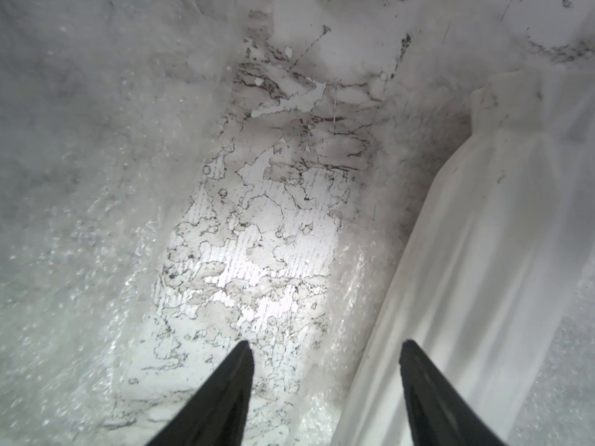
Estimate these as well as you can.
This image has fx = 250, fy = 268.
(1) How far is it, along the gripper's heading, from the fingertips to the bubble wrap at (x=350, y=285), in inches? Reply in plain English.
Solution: Moving straight along its axis, the tool tip reaches the level of the bubble wrap at (x=350, y=285) after 3.2 in.
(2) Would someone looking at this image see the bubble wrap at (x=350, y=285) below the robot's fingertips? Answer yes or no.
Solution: No.
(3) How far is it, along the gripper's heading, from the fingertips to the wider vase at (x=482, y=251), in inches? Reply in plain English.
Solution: Moving straight along its axis, the tool tip reaches the level of the wider vase at (x=482, y=251) after 1.4 in.
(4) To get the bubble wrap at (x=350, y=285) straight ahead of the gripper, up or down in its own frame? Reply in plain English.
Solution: In the gripper's own frame, pointing straight at the bubble wrap at (x=350, y=285) requires the gripper to move down.
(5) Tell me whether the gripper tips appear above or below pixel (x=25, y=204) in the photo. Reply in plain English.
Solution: In the photo, the gripper tips are below pixel (x=25, y=204).
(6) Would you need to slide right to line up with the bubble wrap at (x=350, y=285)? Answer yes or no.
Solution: yes
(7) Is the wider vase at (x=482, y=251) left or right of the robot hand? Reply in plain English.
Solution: In this image, the wider vase at (x=482, y=251) sits on the gripper's right.
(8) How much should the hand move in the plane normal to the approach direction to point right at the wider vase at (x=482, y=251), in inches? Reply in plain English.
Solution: Aligning the claw with the wider vase at (x=482, y=251) in the gripper frame takes 2.8 in to the right and 0.9 in up.
